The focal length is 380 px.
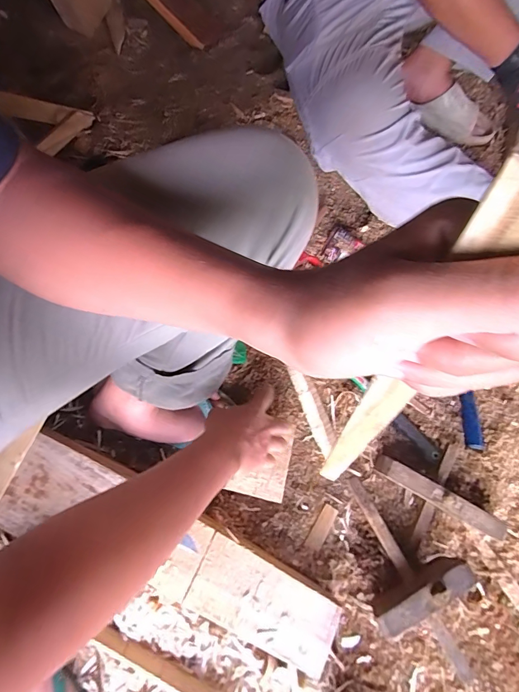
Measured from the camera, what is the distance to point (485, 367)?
0.14 metres

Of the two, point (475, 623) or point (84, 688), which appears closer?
point (84, 688)

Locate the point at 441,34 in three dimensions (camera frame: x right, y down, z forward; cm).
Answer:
(36.9, -64.4, 72.3)

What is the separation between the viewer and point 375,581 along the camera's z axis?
639mm

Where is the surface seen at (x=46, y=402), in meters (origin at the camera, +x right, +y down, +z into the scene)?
(-0.223, 0.053, 0.391)

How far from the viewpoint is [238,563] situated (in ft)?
1.86

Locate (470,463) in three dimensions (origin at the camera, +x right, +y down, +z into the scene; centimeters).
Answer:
(33.5, 17.6, 67.5)

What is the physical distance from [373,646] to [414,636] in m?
0.06

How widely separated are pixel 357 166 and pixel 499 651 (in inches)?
29.30

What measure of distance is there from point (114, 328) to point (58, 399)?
129mm

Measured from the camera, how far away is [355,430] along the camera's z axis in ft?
1.03

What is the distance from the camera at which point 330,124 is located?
58.1cm

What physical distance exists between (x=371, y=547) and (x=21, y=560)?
53.3 cm

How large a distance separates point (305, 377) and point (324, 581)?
297mm

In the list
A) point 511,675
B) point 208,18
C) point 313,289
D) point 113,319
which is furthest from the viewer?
point 208,18

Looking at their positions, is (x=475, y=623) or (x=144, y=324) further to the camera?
(x=475, y=623)

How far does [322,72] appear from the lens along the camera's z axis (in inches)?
22.19

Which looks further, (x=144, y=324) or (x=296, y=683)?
(x=296, y=683)

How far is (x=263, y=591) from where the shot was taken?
566 mm

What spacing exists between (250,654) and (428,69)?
1.12 meters

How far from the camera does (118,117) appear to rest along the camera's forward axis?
0.73 meters

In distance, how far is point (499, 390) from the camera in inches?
28.42

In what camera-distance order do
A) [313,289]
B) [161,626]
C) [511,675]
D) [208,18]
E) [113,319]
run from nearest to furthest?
[313,289] < [113,319] < [161,626] < [511,675] < [208,18]
